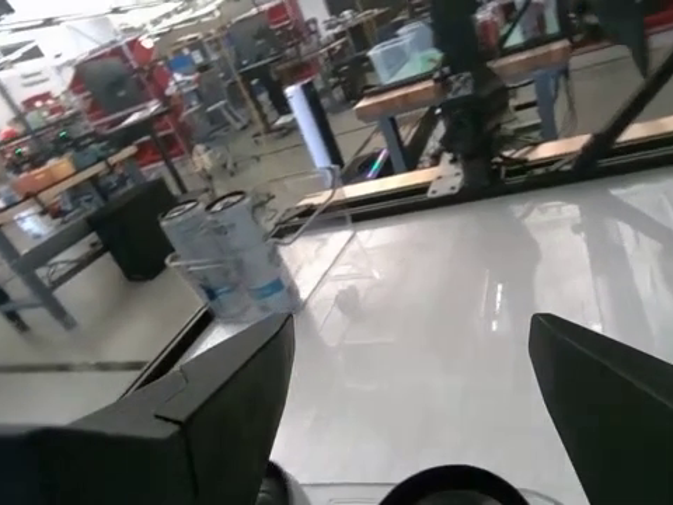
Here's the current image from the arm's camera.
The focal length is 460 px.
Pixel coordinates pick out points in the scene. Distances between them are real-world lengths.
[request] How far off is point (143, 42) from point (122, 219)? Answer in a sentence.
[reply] In the real scene, point (122, 219) and point (143, 42) are separated by 1.62 meters, point to point.
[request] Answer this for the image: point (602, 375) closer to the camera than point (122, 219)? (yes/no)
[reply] yes
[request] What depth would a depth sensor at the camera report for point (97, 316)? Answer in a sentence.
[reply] From where the picture was taken, point (97, 316) is about 3.43 meters away.
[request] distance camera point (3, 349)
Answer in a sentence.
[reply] The camera sees point (3, 349) at a depth of 3.55 meters.
